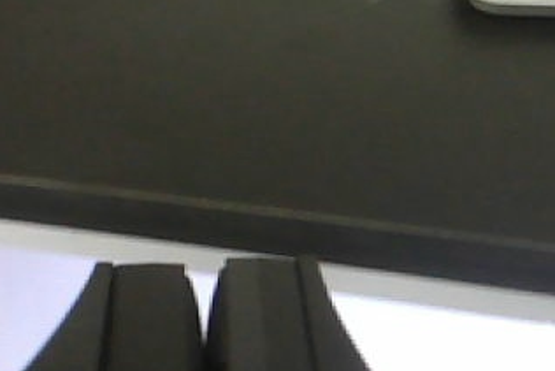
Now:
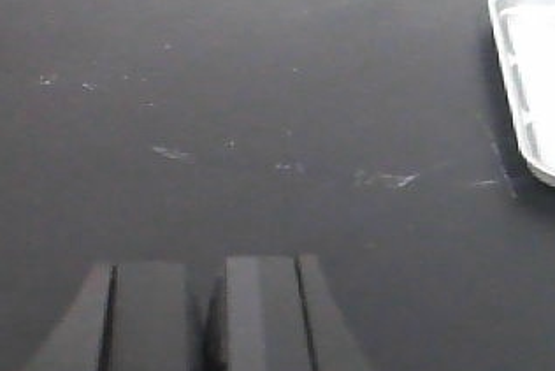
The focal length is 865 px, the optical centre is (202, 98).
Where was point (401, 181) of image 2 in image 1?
[368, 2]
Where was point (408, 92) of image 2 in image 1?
out of view
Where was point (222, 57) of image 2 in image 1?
out of view
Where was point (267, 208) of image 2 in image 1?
[268, 17]
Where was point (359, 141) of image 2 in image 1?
out of view
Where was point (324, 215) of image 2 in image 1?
[309, 21]
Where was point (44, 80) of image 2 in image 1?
out of view
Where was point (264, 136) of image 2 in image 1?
out of view
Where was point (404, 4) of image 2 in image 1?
out of view
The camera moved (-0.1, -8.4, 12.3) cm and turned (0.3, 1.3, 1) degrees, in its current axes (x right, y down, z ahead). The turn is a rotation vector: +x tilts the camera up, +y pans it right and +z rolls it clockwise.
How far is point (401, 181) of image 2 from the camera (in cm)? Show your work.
Match in image 1: (368, 2)
Lens distortion: small
Without the rotation = (368, 2) rotated by (-0.3, -1.3, -1) degrees = (346, 4)
Disparity in y = 4 − 181 = -177 px
Pixels from centre = 4 − 98 = -94 px
Depth = (focal length × move down − pixels from centre × move ahead) / disparity = (865 × (-8.4) − (-94) × 12.3) / (-177) = (-7266 − (-1156.2)) / (-177) = -6109.8 / (-177) = 34.5 cm
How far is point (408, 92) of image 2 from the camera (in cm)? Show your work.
Match in image 1: out of view, so can't triangulate
Estimated depth ≈ 39.5 cm
